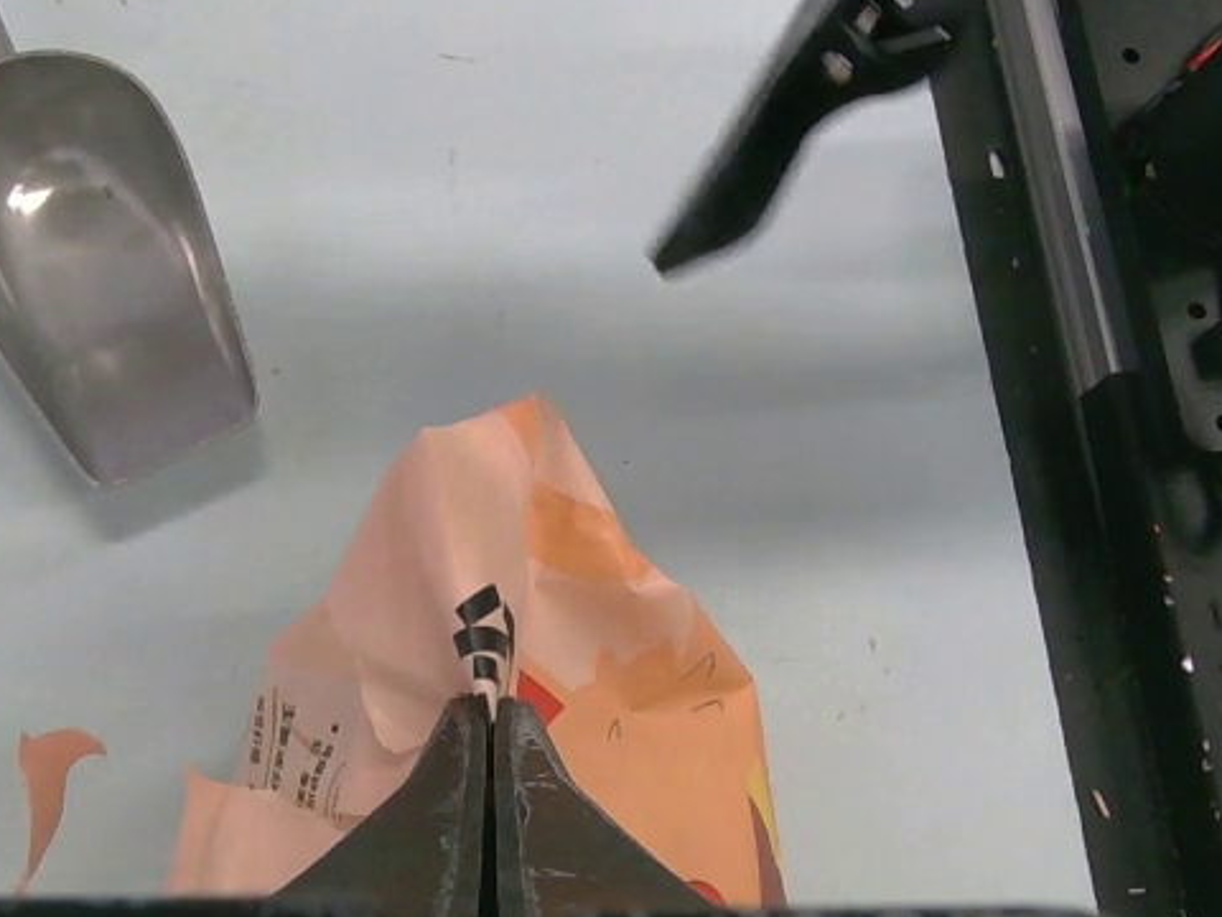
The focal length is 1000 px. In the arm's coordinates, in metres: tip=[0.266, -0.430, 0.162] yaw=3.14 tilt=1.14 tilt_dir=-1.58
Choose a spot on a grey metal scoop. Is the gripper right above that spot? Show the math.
Grey metal scoop: at (49, 182)
Going straight down, the gripper lands at: (490, 709)
Error right in the image ≈ -0.142 m
Error up in the image ≈ 0.193 m
Image right, in the arm's axes = (cos(yaw), sin(yaw)) = (cos(3.14), sin(3.14)) = (-1.000, 0.002)
Image up, in the arm's axes = (-sin(yaw), cos(yaw)) = (-0.002, -1.000)
Move = error right * image right + error up * image up = -0.142 * (-1.000, 0.002) + 0.193 * (-0.002, -1.000) = (0.142, -0.193) m
Goal = tip + move = (0.266, -0.430) + (0.142, -0.193) = (0.408, -0.623) m
Length of the move = sqrt(0.142^2 + (-0.193)^2) = 0.240 m
Lined up (within 0.02 m)? 0.240 >= 0.02, so no
